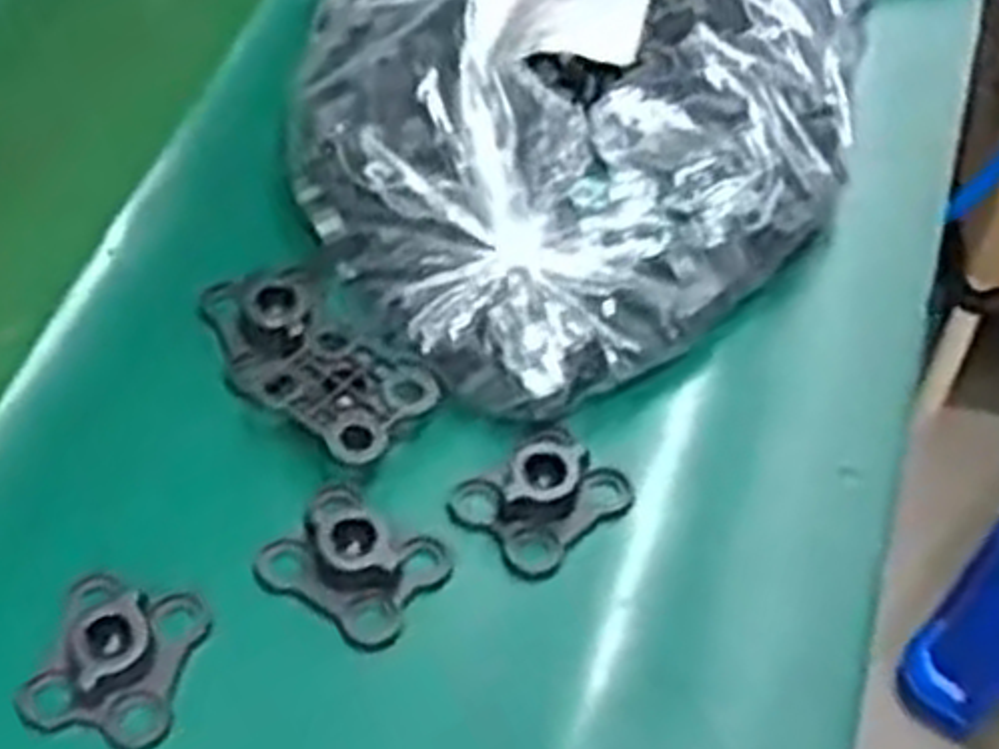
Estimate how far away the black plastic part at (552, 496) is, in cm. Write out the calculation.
Edge pixels: (504, 567), (619, 470)
Real size ≈ 5.7 cm
Size in pixels = sqrt((619 - 504)^2 + (567 - 470)^2) = 150 px
Focal length ≈ 1450 px
Depth = focal length * real size / size in pixels = 1450 * 5.7 / 150 = 55.1 cm
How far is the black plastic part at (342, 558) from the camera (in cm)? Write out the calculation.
Edge pixels: (264, 546), (398, 636)
Real size ≈ 5.8 cm
Size in pixels = sqrt((398 - 264)^2 + (636 - 546)^2) = 161 px
Depth = focal length * real size / size in pixels = 1450 * 5.8 / 161 = 52.2 cm
